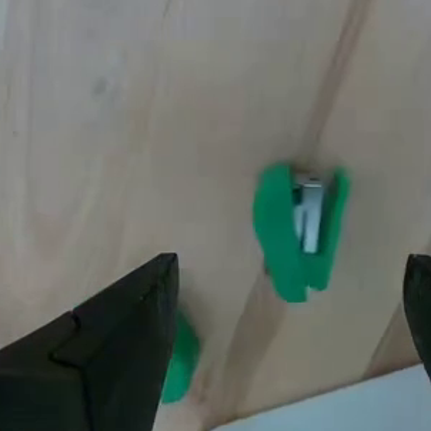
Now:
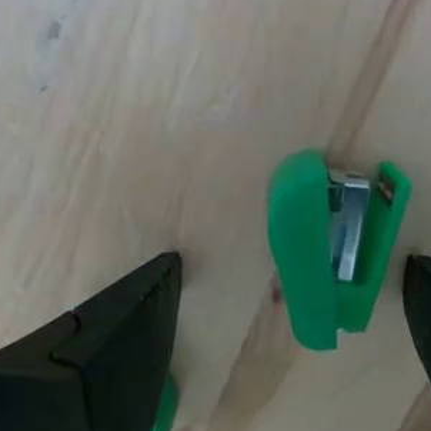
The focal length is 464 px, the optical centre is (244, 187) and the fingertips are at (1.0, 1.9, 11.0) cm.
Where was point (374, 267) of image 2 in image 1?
[329, 240]
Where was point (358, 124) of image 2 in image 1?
[317, 138]
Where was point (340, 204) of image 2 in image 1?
[301, 199]
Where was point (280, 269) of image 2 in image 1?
[264, 249]
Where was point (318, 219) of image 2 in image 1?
[287, 212]
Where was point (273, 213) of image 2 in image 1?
[255, 204]
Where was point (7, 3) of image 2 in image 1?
[70, 70]
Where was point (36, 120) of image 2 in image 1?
[90, 148]
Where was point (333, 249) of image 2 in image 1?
[299, 230]
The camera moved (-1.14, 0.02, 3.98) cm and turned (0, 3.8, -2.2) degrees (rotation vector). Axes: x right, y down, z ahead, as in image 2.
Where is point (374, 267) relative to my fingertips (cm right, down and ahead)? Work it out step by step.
In image 1: (329, 240)
Lens distortion: small
Without the rotation = (329, 240) rotated by (0, -3.8, 2.2) degrees = (295, 242)
Parallax in x = 295 − 374 = -79 px
Pixels from centre = 295 − 244 = 51 px
Depth = (focal length × move right − pixels from centre × move ahead) / parallax = (464 × (-1.14) − 51 × 3.98) / (-79) = (-528.96 − 202.98) / (-79) = -731.94 / (-79) = 9.3 cm
Right of the camera = (x − centre x) × depth / focal length = (374 − 244) × 9.3 / 464 = 2.6 cm
Down from the camera = (y − centre y) × depth / focal length = (267 − 187) × 9.3 / 464 = 1.6 cm
Offset = (right, down, depth) − fingertips = (2.6, 1.6, 9.3) − (1.0, 1.9, 11.0) = (1.6, -0.3, -1.7) cm
Between the fingers? yes
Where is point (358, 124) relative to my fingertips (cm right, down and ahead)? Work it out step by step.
In image 1: (317, 138)
Lens distortion: small
Without the rotation = (317, 138) rotated by (0, -3.8, 2.2) degrees = (288, 141)
Parallax in x = 288 − 358 = -70 px
Pixels from centre = 288 − 244 = 44 px
Depth = (focal length × move right − pixels from centre × move ahead) / parallax = (464 × (-1.14) − 44 × 3.98) / (-70) = (-528.96 − 175.12) / (-70) = -704.08 / (-70) = 10.1 cm
Right of the camera = (x − centre x) × depth / focal length = (358 − 244) × 10.1 / 464 = 2.5 cm
Down from the camera = (y − centre y) × depth / focal length = (124 − 187) × 10.1 / 464 = -1.4 cm
Offset = (right, down, depth) − fingertips = (2.5, -1.4, 10.1) − (1.0, 1.9, 11.0) = (1.5, -3.3, -0.9) cm
Between the fingers? no
